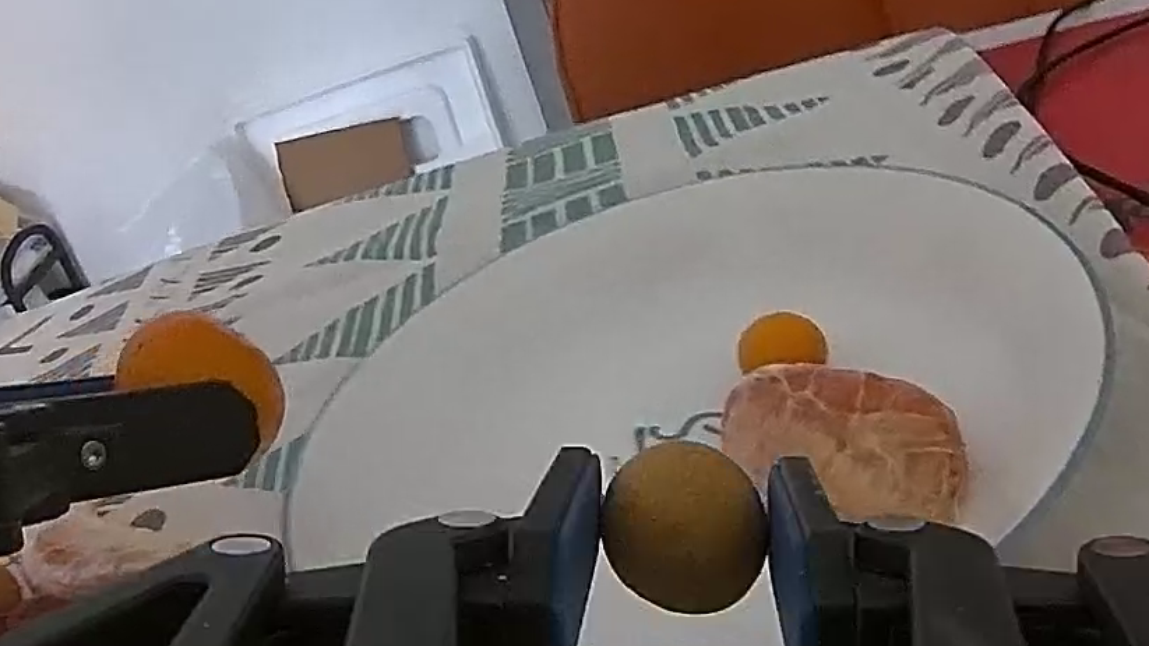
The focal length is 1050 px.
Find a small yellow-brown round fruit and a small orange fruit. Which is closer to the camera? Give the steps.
Small yellow-brown round fruit: pixel (680, 516), depth ≈ 12.1 cm
Small orange fruit: pixel (782, 335), depth ≈ 27.7 cm
Comparison: 12.1 < 27.7
Closer: small yellow-brown round fruit
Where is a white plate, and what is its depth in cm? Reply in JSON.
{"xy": [603, 335], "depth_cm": 31.7}
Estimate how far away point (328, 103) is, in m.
1.720
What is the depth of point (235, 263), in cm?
51.2
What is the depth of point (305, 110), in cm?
172.3
